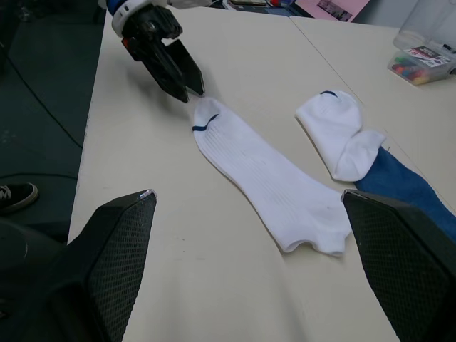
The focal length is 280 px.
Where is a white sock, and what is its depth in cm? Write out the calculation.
Pixel: (300, 210)
Edge pixels: (194, 132), (344, 247)
Size in pixels = √((344 − 194)² + (247 − 132)²) = 189 px
Physical size ≈ 19.1 cm
Depth = focal length × physical size ÷ size in pixels = 280 × 19.1 ÷ 189 = 28.3 cm
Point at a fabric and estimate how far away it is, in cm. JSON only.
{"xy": [388, 178], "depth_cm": 30.9}
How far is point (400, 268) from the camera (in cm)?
7.0
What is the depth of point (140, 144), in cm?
28.7
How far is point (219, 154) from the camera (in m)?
0.298
